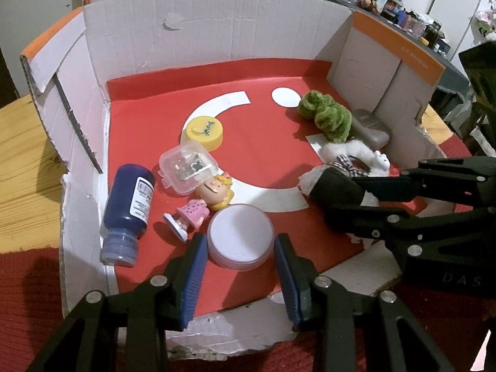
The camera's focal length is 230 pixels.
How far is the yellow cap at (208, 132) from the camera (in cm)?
18.2
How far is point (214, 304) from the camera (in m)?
0.110
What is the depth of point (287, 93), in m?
0.228
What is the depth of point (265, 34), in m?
0.192
